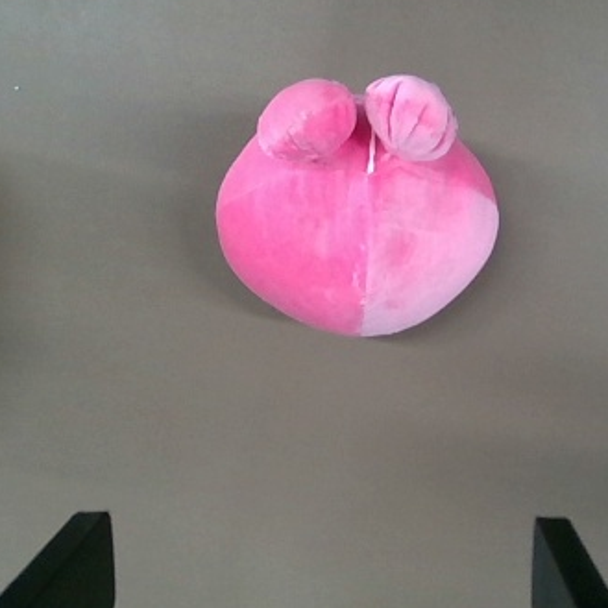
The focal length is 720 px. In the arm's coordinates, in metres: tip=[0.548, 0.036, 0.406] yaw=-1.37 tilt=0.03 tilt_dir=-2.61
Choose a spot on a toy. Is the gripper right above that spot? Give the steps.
Toy: pixel (359, 217)
Spot straight below the gripper: (352, 305)
Offset right in the picture ≈ 0.005 m
Offset up in the picture ≈ 0.056 m
Picture right, in the arm's axes = (cos(yaw), sin(yaw)) = (cos(-1.37), sin(-1.37)) = (0.199, -0.980)
Picture up, in the arm's axes = (-sin(yaw), cos(yaw)) = (0.980, 0.199)
Move = offset right · picture right + offset up · picture up = 0.005 · (0.199, -0.980) + 0.056 · (0.980, 0.199) = (0.056, 0.006) m
New position = tip + move = (0.548, 0.036) + (0.056, 0.006) = (0.604, 0.042) m
Distance to move = √(0.056² + 0.006²) = 0.056 m
Lined up (within 0.02 m)? 0.056 ≥ 0.02, so no
